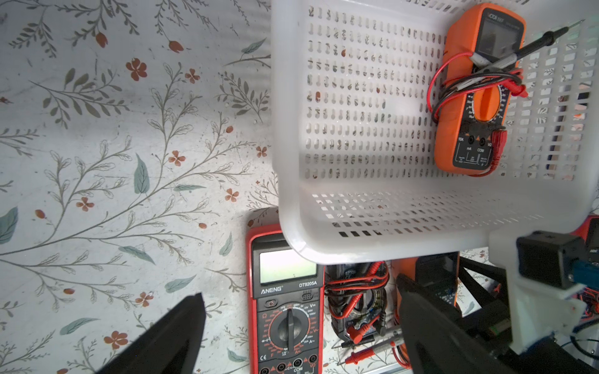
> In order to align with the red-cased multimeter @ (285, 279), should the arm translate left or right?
left
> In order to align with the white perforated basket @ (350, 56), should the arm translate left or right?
right
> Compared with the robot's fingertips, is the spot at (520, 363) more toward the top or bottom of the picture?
bottom
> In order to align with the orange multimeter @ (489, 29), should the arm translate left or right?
right
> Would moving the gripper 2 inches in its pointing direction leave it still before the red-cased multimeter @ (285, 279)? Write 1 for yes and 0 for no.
1
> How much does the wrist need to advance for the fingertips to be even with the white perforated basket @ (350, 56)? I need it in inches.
8.7 inches
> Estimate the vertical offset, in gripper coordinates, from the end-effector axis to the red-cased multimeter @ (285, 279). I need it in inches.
down by 3.8 inches
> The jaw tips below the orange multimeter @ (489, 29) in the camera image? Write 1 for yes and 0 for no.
1
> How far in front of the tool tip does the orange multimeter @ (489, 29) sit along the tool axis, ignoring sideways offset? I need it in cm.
22.2 centimeters
